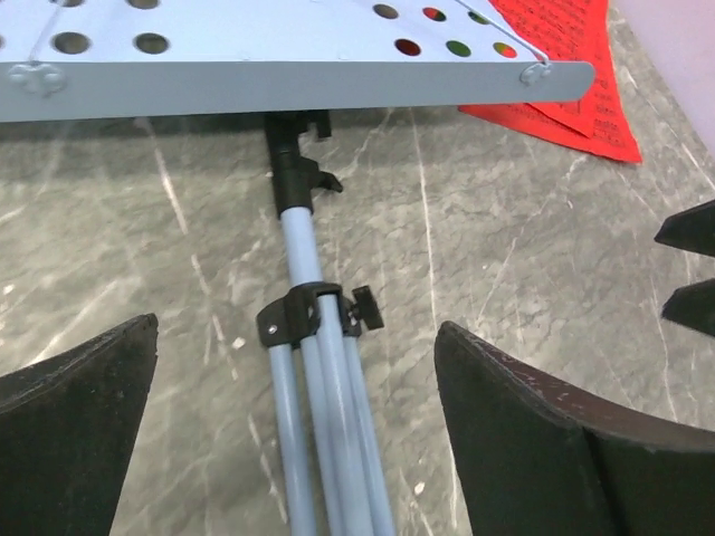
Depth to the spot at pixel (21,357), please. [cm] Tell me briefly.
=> Close to 23.4 centimetres.
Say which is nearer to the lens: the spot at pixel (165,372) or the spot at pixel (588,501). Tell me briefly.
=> Should be the spot at pixel (588,501).
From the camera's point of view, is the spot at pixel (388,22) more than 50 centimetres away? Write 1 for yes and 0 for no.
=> 0
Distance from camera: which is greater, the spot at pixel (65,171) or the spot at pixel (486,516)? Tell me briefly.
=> That would be the spot at pixel (65,171).
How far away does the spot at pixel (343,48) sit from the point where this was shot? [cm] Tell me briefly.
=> 31.7 centimetres or so.
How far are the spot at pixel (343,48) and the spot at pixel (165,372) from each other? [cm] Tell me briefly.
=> roughly 23.2 centimetres
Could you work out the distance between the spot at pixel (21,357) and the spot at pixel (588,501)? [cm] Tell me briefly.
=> I get 26.4 centimetres.
